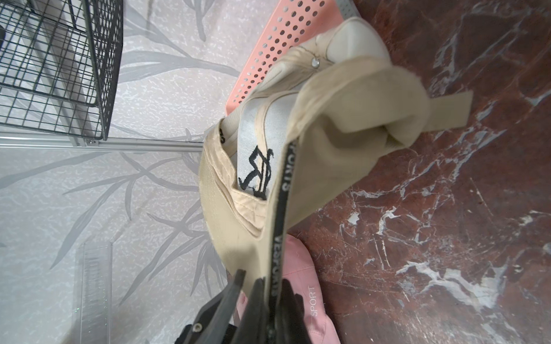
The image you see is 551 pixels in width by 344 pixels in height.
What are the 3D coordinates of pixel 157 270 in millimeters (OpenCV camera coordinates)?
(-388, 302, 633)

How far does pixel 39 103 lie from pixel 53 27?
244 millimetres

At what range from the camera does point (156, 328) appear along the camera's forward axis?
23.11 inches

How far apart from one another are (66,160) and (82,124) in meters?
0.14

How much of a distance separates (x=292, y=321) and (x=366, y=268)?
0.26 meters

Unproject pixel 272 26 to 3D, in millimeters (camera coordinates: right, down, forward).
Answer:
(-5, -213, 311)

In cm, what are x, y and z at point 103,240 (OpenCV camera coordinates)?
(-52.1, 19.3, 57.9)

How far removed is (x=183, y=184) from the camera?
758 mm

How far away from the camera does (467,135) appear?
7.78 inches

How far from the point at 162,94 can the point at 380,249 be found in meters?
0.60

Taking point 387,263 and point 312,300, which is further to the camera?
point 312,300

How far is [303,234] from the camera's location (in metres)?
0.38

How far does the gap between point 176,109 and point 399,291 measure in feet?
2.17

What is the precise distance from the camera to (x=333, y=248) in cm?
32.5

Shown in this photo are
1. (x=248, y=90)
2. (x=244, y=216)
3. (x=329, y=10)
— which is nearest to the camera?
(x=244, y=216)

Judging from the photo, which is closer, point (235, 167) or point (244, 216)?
point (244, 216)

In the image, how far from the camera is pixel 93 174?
2.009 ft

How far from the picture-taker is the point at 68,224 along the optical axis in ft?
1.79

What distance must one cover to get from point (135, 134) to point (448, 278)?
83.2cm

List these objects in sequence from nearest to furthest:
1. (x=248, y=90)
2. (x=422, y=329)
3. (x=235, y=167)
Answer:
1. (x=235, y=167)
2. (x=422, y=329)
3. (x=248, y=90)

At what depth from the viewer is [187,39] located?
41.2 cm

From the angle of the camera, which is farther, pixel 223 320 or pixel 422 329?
pixel 422 329

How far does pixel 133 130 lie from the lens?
2.091 ft
